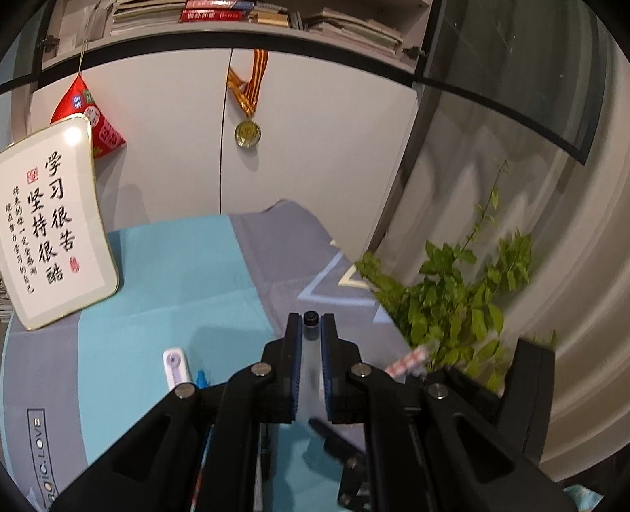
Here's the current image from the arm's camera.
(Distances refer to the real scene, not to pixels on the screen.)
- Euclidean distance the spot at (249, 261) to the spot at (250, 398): 30 cm
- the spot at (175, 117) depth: 41 cm
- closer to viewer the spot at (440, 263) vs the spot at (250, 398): The spot at (250, 398)
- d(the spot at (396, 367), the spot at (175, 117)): 57 cm
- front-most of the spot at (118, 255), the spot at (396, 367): The spot at (396, 367)
